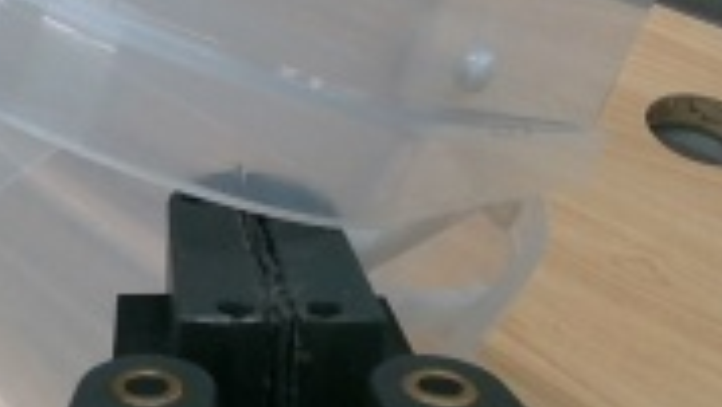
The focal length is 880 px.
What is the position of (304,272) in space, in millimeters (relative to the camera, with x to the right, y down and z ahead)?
(-6, 7, 93)

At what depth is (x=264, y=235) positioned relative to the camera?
0.109 meters

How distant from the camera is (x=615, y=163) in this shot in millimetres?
409

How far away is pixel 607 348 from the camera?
0.335 meters

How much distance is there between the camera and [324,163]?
0.114 metres

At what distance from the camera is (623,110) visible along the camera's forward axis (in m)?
0.437

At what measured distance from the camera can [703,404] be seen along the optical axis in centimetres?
32.4

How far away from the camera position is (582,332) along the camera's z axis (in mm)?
339

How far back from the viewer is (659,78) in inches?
18.02

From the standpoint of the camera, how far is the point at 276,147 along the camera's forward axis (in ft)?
0.369

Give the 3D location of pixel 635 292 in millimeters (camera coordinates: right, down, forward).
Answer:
(99, 33, 357)
